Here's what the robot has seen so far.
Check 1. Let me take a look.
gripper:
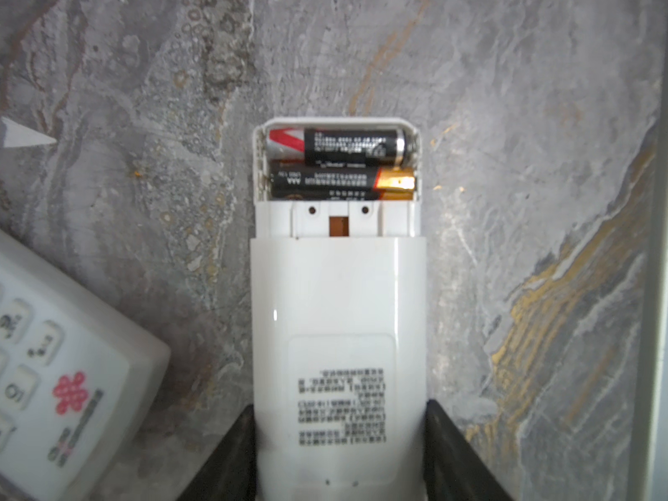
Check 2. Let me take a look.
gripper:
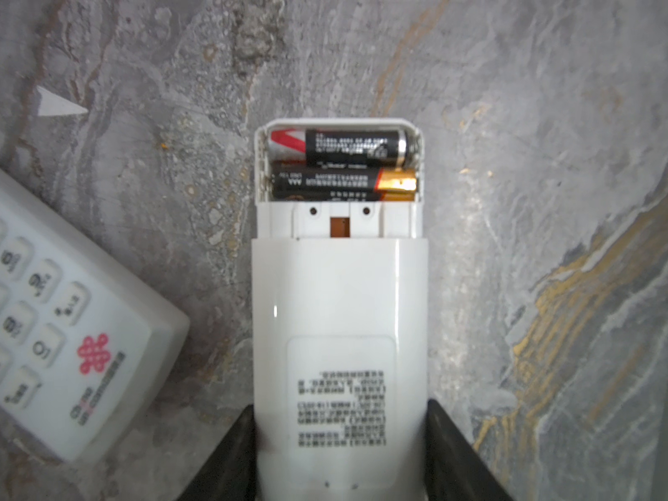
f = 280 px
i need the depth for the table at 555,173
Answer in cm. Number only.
9.3

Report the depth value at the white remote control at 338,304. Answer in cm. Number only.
8.1

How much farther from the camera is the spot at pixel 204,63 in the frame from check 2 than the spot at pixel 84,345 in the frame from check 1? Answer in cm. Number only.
2.3

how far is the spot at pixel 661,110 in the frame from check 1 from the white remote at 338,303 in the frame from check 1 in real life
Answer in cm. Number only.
12.7

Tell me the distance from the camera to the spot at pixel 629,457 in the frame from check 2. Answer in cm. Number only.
9.1

